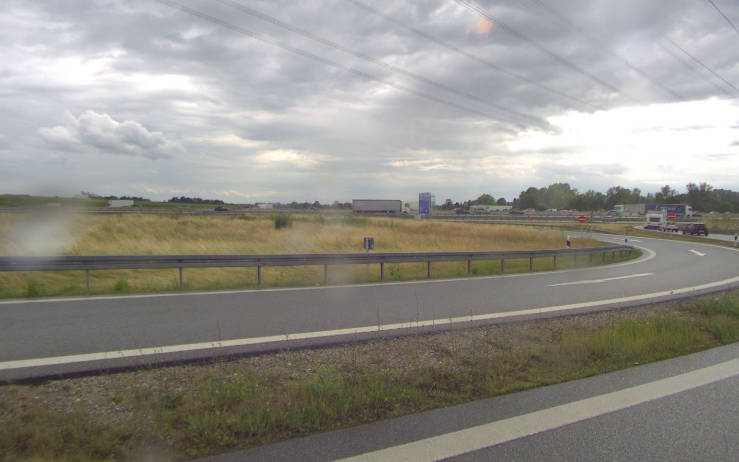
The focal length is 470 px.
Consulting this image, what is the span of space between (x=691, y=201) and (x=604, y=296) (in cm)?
5138

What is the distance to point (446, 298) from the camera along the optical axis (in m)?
9.46

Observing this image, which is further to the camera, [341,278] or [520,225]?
[520,225]

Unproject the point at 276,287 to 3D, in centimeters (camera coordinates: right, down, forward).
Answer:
(-221, 128, 1106)

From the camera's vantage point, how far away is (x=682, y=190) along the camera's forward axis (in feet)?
172

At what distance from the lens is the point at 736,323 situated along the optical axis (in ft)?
26.8

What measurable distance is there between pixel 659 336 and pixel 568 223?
5090 centimetres

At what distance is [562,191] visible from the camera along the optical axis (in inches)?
2136

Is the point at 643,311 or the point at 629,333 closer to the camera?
the point at 629,333

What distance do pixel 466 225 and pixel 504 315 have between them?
45812 millimetres

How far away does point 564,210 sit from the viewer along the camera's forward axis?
179ft

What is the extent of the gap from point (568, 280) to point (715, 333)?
20.3ft

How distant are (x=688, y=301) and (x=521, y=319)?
4670 millimetres

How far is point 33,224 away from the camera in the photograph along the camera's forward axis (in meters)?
27.9

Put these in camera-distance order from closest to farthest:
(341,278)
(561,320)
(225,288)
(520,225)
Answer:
(561,320)
(225,288)
(341,278)
(520,225)

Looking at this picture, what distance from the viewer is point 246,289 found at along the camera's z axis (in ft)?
33.8

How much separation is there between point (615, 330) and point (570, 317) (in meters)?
1.72

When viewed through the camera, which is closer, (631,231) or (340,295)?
(340,295)

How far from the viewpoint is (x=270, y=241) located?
1085 inches

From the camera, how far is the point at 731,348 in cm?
647

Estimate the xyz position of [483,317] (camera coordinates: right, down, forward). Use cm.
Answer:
(185, 136, 777)

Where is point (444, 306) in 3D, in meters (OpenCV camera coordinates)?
(1.26, 1.24, 8.09)

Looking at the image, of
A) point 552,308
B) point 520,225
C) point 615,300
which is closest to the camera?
point 552,308
